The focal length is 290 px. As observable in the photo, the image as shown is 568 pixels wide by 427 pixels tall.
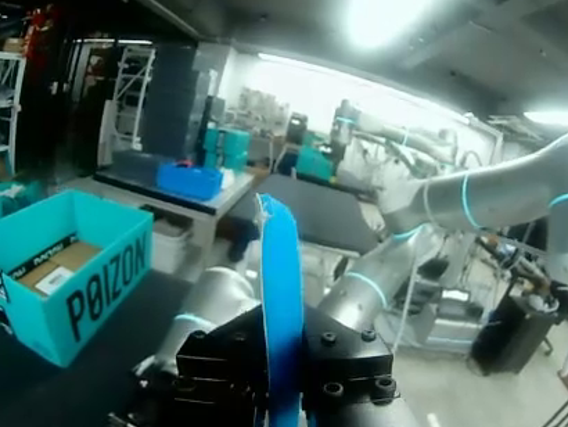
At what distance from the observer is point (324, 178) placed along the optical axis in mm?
2758

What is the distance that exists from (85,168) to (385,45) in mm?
5030

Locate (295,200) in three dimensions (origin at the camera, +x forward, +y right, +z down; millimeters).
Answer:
(1755, 71, -78)

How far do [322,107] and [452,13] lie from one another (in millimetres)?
3148

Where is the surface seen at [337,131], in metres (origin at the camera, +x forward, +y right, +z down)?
(1.382, 0.262, -0.402)

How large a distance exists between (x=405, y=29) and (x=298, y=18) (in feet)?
6.324

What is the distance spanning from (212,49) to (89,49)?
282.5 centimetres

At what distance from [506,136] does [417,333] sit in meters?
5.809

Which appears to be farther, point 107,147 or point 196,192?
point 107,147

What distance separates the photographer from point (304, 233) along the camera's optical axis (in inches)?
49.85

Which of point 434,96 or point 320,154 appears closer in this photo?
point 320,154

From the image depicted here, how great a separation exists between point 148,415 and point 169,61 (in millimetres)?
1780

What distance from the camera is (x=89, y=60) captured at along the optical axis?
3.147 m

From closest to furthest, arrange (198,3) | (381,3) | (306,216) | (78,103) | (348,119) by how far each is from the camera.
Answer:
(348,119)
(306,216)
(381,3)
(78,103)
(198,3)

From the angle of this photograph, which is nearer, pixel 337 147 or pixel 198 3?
pixel 337 147

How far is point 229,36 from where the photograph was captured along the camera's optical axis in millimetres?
5028

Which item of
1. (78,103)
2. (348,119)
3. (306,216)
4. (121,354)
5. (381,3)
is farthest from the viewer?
(78,103)

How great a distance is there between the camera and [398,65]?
4694 millimetres

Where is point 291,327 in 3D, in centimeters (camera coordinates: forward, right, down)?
(9.0, 0.2, 3.7)

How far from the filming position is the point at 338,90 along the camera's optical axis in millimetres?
5091

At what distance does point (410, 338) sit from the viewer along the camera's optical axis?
170.1 cm

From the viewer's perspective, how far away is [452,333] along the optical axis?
5.156ft

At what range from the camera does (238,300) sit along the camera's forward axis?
1.403 feet
